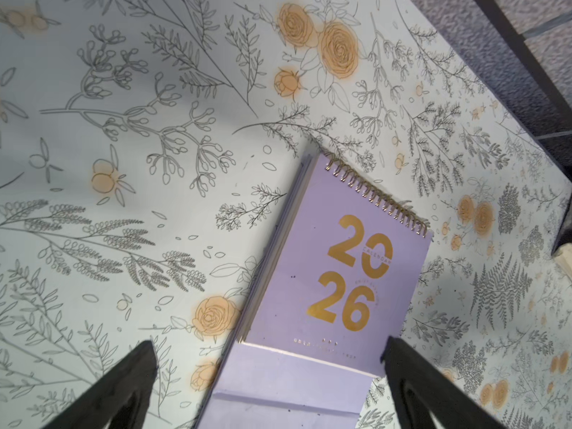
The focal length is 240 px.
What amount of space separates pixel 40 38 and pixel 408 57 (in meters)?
0.272

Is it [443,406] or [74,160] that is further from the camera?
[74,160]

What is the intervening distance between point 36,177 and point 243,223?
0.116 metres

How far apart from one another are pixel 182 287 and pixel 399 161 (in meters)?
0.217

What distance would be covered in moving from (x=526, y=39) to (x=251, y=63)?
0.985 ft

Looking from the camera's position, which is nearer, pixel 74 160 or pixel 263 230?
pixel 74 160

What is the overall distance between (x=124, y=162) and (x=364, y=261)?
0.189 meters

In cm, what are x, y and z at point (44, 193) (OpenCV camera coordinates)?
(-12.7, -1.1, 11.7)

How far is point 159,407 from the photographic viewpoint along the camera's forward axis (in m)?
0.152

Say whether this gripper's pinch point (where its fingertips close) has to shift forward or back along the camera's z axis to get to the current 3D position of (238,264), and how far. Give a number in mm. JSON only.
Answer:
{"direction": "forward", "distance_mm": 76}

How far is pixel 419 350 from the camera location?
278 mm

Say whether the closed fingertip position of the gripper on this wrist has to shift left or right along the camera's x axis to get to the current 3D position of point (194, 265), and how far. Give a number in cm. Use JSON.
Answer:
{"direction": "left", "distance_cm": 5.4}

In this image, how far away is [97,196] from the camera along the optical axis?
0.421 feet

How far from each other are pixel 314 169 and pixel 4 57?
178 millimetres

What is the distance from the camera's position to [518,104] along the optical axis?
353mm

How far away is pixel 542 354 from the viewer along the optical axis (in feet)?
1.421

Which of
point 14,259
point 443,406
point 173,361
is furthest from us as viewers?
point 173,361

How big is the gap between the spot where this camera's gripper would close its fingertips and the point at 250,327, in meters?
0.074

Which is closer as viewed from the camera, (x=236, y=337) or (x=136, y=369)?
(x=136, y=369)

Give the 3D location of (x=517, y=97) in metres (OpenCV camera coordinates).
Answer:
(0.304, -0.146, 0.341)

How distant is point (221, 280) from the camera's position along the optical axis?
0.165 m

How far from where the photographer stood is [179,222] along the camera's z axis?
15.0cm

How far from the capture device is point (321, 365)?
208mm

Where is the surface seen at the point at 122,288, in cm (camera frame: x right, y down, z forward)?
(-9.9, 4.2, 13.8)

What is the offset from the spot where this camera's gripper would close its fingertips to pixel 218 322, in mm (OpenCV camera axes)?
(-41, 21, 72)

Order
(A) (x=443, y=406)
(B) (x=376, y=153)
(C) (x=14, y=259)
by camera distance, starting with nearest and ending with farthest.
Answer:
(A) (x=443, y=406), (C) (x=14, y=259), (B) (x=376, y=153)

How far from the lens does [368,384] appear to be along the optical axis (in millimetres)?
239
